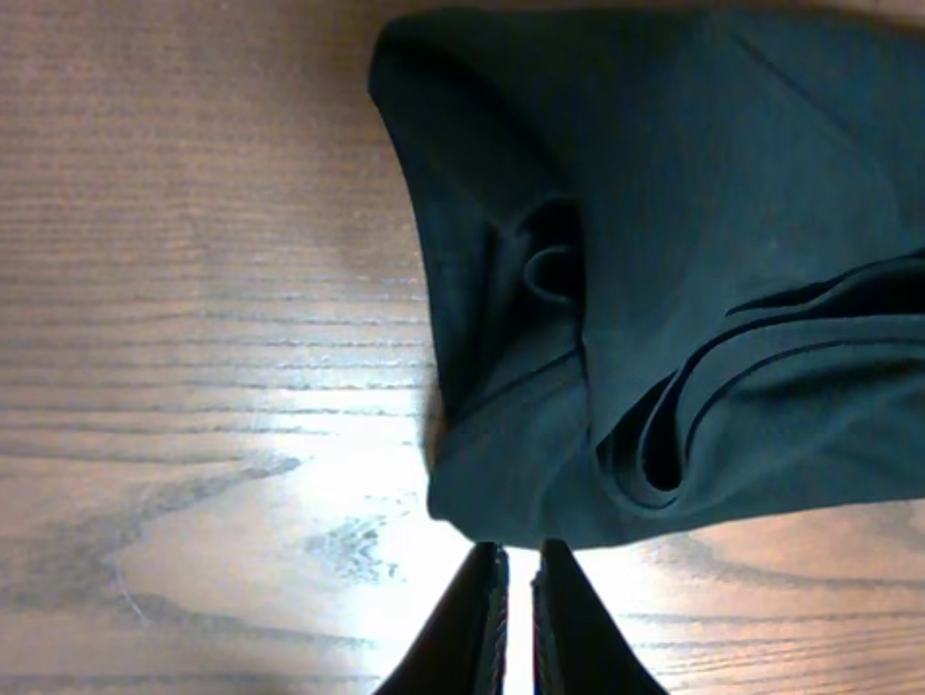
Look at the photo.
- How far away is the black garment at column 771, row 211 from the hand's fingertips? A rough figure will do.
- Approximately 13 centimeters.
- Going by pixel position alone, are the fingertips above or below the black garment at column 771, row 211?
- Below.
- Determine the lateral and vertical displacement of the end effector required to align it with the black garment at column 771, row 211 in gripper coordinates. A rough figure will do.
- 7 centimeters right, 3 centimeters up.
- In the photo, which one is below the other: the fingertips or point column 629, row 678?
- Point column 629, row 678.
